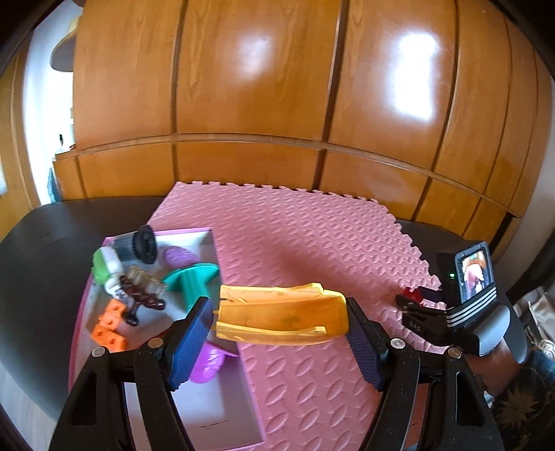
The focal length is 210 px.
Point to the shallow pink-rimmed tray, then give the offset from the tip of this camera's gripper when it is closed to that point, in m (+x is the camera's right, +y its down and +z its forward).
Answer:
(222,405), offset (-0.049, 0.119, 0.022)

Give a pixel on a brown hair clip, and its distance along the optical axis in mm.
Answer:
(142, 295), 180 mm

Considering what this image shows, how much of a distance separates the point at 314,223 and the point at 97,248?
0.456 m

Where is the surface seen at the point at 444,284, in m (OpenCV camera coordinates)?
(0.175, 0.045, 0.166)

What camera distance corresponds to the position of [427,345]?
221 millimetres

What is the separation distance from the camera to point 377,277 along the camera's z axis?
0.328m

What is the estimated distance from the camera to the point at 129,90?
0.337 m

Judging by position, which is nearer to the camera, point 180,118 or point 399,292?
point 399,292

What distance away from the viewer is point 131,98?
0.352 m

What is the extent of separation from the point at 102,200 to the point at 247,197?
1.500ft

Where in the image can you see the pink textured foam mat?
[312, 250]

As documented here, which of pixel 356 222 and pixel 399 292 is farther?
pixel 356 222

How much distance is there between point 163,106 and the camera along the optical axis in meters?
0.387

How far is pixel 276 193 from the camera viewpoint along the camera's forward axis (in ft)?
1.692

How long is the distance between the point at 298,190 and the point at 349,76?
0.334 metres

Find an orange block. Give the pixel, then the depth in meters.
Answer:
(110,328), 0.166 meters

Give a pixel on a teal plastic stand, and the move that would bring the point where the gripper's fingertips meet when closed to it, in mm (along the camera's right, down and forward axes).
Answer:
(188, 278), offset (-99, 7, 97)

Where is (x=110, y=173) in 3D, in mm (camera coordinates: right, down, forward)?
(-494, -204, 469)

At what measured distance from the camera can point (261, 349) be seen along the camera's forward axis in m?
0.212

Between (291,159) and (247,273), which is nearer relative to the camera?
(247,273)

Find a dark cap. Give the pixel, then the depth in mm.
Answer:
(138, 245), 244 mm

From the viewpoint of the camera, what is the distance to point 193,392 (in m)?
0.156

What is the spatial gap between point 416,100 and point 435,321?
55.9 cm
